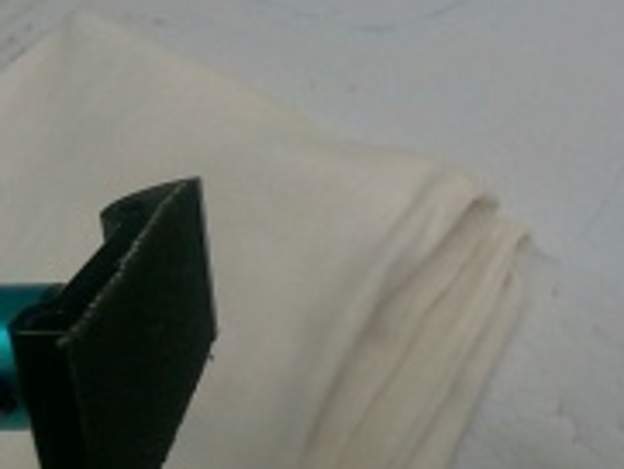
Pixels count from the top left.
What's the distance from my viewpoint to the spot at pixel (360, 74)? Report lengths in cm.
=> 22.0 centimetres
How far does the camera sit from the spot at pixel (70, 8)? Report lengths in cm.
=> 26.9 centimetres
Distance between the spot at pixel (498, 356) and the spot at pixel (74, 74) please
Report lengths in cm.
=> 16.0 centimetres
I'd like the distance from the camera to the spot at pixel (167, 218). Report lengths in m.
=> 0.095 metres
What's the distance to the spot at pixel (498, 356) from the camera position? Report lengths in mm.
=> 154 millimetres
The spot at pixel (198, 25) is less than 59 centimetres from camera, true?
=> Yes
